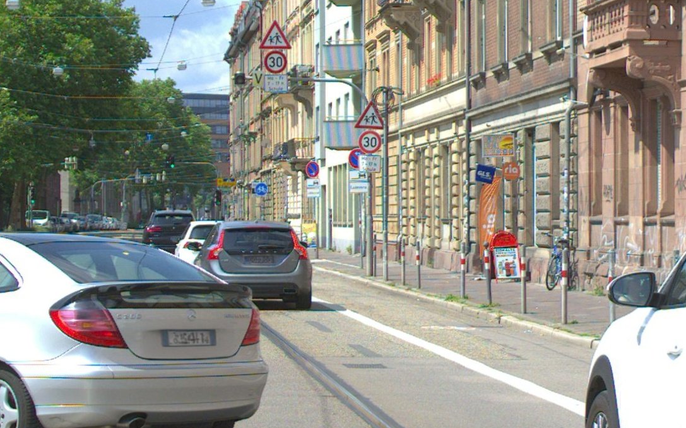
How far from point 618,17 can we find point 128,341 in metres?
24.3

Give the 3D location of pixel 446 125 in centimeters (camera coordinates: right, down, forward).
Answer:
(294, -250, 6142)

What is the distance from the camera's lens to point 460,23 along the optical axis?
192ft

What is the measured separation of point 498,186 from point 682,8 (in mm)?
20230

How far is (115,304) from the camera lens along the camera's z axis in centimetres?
1228

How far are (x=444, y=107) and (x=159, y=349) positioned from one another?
5059 centimetres

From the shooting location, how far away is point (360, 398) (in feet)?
59.5

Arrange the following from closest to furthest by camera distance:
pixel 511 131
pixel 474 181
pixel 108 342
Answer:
1. pixel 108 342
2. pixel 511 131
3. pixel 474 181

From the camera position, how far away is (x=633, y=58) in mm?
34502

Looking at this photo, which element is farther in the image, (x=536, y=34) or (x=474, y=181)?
(x=474, y=181)

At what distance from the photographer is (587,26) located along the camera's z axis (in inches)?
1664

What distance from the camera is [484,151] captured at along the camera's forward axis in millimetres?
54420

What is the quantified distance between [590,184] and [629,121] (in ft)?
10.8

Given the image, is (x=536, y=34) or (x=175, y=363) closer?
(x=175, y=363)

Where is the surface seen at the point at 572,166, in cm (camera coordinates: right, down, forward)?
(467, -97, 4392)

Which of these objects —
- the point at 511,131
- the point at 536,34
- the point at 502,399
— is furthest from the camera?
the point at 511,131

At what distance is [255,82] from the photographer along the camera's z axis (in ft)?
177

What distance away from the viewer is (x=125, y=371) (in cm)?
1227

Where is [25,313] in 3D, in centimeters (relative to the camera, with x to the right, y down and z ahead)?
(-187, 59, 1280)

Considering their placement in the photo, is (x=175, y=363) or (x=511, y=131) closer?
(x=175, y=363)

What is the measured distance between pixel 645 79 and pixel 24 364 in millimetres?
24617

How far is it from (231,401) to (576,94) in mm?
31199

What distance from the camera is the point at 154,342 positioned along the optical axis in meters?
12.4
